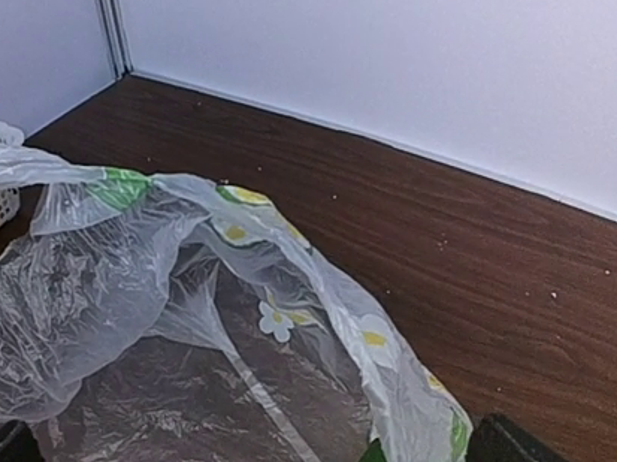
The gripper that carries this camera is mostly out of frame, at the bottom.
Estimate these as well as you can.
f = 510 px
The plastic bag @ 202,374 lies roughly 14.2 in from the fingertips.
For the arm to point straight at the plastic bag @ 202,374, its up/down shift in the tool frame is 9.5 in down.
